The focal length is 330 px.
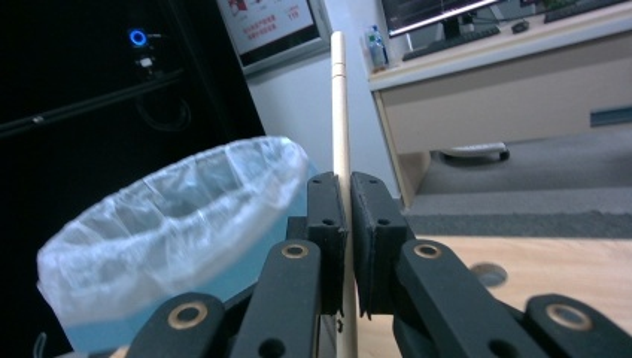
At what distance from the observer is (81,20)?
1.24 metres

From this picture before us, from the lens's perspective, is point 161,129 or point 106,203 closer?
point 106,203

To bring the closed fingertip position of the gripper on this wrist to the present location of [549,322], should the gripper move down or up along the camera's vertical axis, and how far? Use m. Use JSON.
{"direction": "down", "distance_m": 0.017}

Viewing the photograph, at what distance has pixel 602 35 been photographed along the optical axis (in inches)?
41.72

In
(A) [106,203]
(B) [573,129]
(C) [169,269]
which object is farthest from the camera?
(B) [573,129]

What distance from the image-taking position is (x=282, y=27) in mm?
1566

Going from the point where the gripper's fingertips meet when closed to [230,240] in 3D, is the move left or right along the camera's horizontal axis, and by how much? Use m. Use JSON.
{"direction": "left", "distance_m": 0.067}

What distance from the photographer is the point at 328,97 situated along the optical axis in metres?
1.66

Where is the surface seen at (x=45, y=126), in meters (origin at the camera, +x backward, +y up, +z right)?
(-1.130, 0.185, -0.949)

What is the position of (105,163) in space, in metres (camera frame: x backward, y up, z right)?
(-1.306, 0.062, -0.853)

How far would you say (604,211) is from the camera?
1270 millimetres

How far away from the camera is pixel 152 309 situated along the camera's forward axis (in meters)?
0.20

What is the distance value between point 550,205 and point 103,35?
2009mm

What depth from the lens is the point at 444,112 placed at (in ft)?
4.73

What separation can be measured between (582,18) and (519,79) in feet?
0.88

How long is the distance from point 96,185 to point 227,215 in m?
1.31

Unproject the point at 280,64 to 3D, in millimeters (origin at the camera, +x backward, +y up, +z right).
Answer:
(-1686, 593, -179)

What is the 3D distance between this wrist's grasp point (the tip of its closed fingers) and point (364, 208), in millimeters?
28

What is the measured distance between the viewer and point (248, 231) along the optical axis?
227 mm

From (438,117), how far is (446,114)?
1.36 inches

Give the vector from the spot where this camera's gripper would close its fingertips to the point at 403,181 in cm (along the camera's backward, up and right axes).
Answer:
(-161.3, -0.7, 45.8)

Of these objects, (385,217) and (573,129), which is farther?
(573,129)

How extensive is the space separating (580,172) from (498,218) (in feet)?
1.65

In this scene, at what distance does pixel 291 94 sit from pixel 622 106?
54.19 inches

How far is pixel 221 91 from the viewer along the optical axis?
5.329ft

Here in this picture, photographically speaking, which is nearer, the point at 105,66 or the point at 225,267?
the point at 225,267

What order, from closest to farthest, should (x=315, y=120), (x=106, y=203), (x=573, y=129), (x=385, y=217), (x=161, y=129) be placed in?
(x=385, y=217) < (x=106, y=203) < (x=573, y=129) < (x=161, y=129) < (x=315, y=120)
